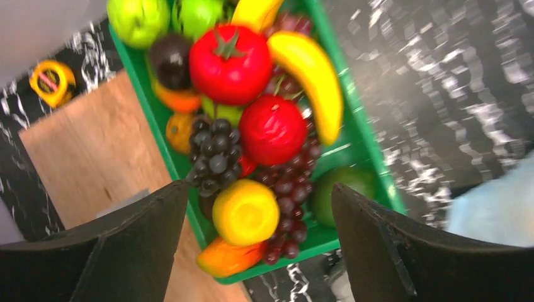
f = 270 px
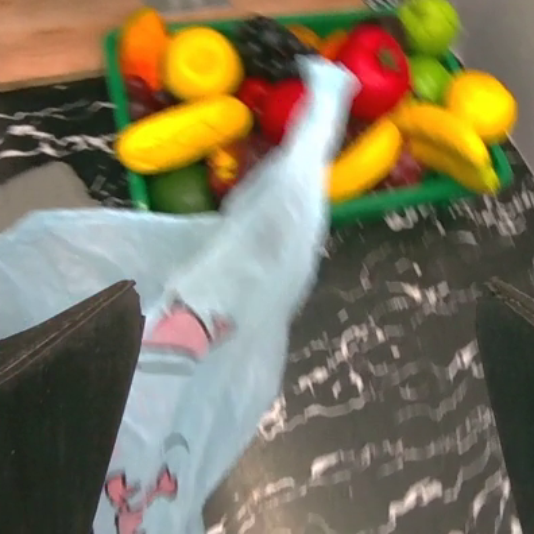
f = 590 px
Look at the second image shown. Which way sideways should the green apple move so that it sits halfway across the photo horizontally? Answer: left
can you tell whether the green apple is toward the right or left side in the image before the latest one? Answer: left
